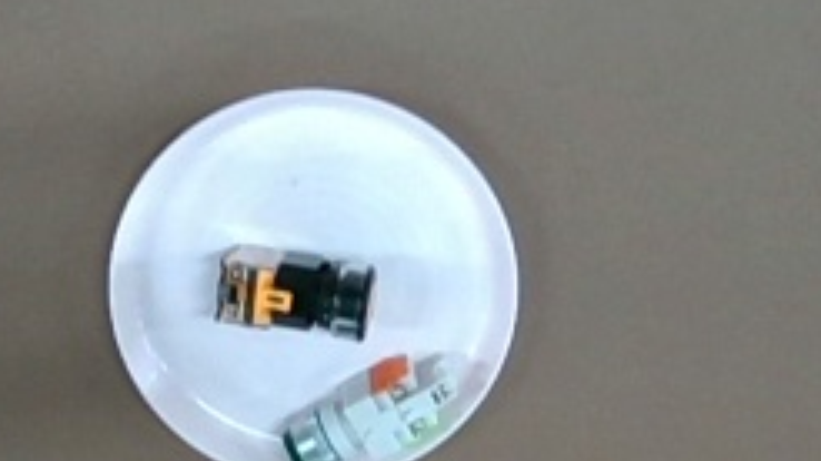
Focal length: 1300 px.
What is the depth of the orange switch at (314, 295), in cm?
56.8
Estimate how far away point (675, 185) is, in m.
0.592
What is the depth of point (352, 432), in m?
0.592
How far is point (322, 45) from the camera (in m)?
0.570
